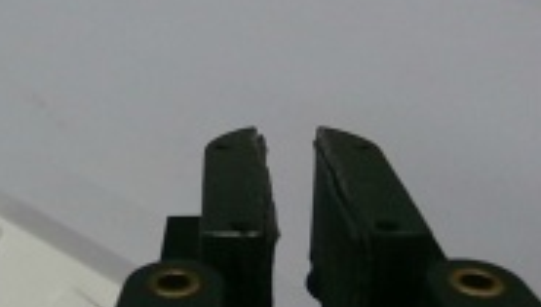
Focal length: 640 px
The distance from the camera to point [405, 279] is three inches.
The direct distance between point [305, 97] and point [469, 1] works out to four inches.
From the viewpoint of this photo, point [469, 1] is twelve inches away.
For point [498, 176] versus point [375, 194], the deeper object is point [498, 176].
Between point [185, 270] and point [100, 197], the more distant from the lens is point [100, 197].
The camera is separated from point [305, 97] by ten inches.
